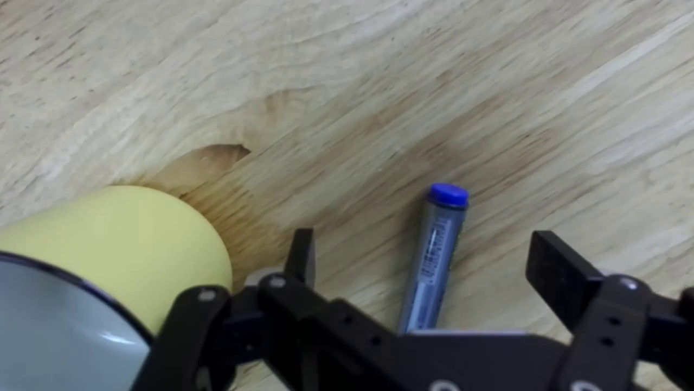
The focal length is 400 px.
Q1. Camera distance of the pen at 432,260? Answer in a sentence.
A1. From the lens, the pen at 432,260 is about 7.0 in away.

Q2. Looking at this photo, is pixel 464,296 or pixel 622,29 farther from where the picture was taken? Answer in a sentence.
A2. Looking at pixel 464,296 and pixel 622,29, the one further back is pixel 464,296.

Q3. What's the straight distance from pixel 622,29 over to the pen at 432,260? Answer in a sentence.
A3. In the real scene, pixel 622,29 and the pen at 432,260 are separated by 5.0 in, point to point.

Q4. How far away does pixel 382,327 sit from the point where this was shot? Tell me briefly.
A4. Looking through the camera, pixel 382,327 is about 3.5 in away.

Q5. Camera-to-pixel 136,202 range? Tell me briefly.
A5. Pixel 136,202 is at a depth of 6.2 in.

Q6. Depth estimate for pixel 218,293, please. Tell me briefly.
A6. Pixel 218,293 sits 4.3 in from the camera.

Q7. which is nearer, pixel 637,332 or pixel 595,202
Answer in a sentence.
A7. Of pixel 637,332 and pixel 595,202, the shallower in depth is pixel 637,332.

